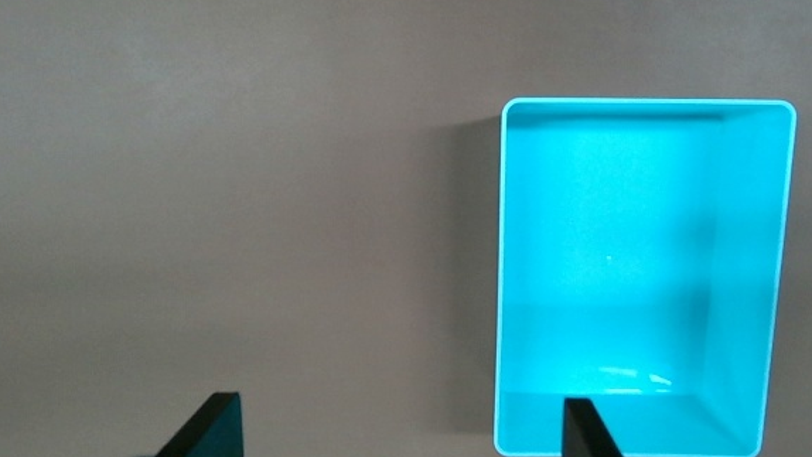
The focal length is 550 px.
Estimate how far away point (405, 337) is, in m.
0.584
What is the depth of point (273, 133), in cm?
55.5
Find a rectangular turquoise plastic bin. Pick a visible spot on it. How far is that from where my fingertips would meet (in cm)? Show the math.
Where the fingertips would meet: pixel (407, 406), depth ≈ 16.4 cm
Rectangular turquoise plastic bin: pixel (753, 276), depth ≈ 49.3 cm
Forward = object depth - fingertip depth = 49.3 - 16.4 = 32.9 cm
Right of the fingertips ≈ 29.2 cm
Down from the fingertips ≈ 0.3 cm
Straight-line distance = √(forward² + right² + down²) = √(32.9² + 29.2² + 0.3²) = 44.0 cm
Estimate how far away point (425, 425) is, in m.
0.599
